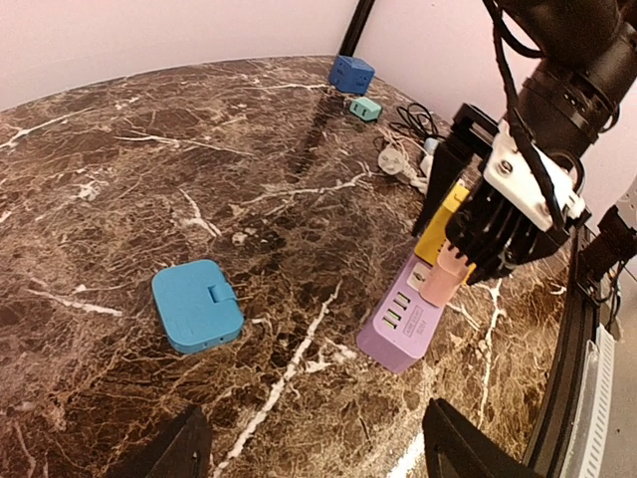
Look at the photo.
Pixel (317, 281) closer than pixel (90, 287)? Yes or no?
No.
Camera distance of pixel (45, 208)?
25.0 centimetres.
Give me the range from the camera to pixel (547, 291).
39.6 centimetres.
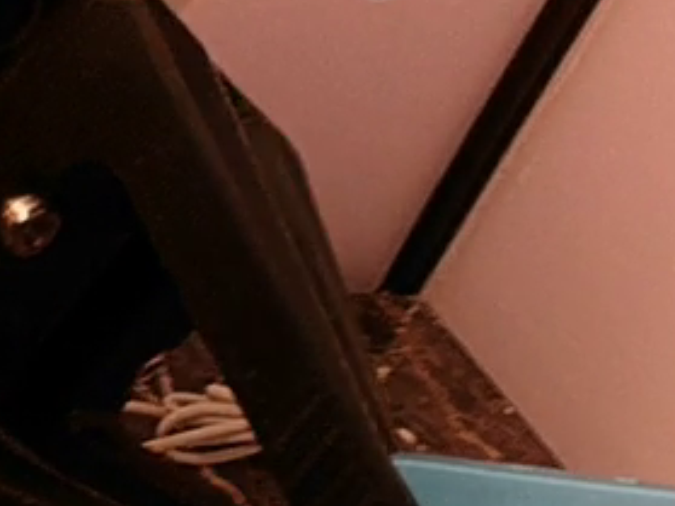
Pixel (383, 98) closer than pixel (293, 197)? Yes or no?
No.
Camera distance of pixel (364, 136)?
70.9 centimetres.
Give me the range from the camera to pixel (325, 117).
67.1 centimetres.
